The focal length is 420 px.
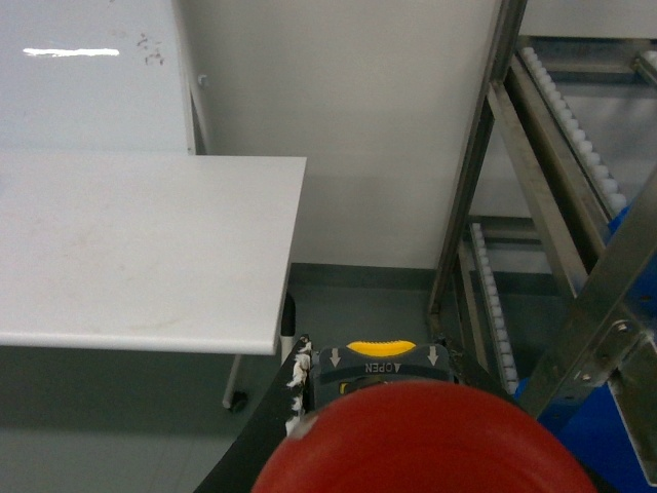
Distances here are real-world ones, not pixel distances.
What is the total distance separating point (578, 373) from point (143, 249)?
25.56 inches

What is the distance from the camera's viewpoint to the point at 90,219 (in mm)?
715

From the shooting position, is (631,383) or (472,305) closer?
(631,383)

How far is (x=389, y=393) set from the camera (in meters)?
0.068

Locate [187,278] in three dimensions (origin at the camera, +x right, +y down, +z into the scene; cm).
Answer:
(-22.2, 3.3, 60.8)

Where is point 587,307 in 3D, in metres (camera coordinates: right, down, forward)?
(0.291, 0.060, 0.481)

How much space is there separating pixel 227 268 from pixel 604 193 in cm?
61.7

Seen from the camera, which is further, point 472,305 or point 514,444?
point 472,305

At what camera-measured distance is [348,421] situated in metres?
0.062

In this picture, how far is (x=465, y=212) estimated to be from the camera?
1133 mm

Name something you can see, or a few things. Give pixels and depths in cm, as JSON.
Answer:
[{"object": "yellow tab marked OPEN", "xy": [381, 348], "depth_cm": 9.7}, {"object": "red button", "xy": [421, 441], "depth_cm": 5.9}]

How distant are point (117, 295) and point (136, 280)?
33 mm

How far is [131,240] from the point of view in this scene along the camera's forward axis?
0.672m

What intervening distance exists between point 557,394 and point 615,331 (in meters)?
0.143

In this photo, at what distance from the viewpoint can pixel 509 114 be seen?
826 millimetres

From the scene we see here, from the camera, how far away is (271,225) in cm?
70.8

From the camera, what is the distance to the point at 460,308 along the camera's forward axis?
1.212 metres

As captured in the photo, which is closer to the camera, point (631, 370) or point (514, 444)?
point (514, 444)
